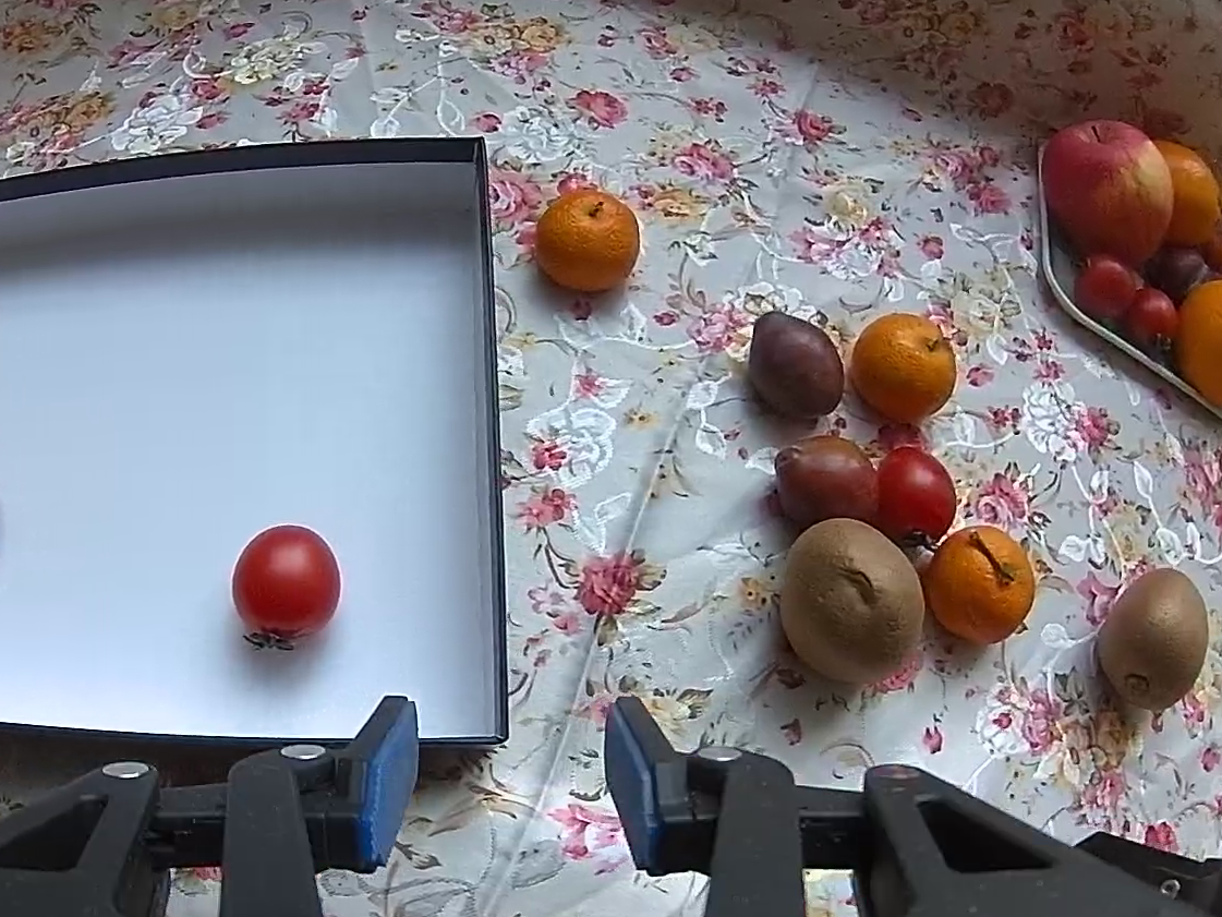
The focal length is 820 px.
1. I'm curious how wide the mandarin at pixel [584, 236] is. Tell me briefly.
Around 4.0 cm across.
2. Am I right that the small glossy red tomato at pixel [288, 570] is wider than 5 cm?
nope
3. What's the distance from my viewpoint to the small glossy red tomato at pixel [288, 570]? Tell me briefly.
23.7 cm or so.
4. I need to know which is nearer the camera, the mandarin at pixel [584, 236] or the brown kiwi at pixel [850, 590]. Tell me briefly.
That would be the brown kiwi.
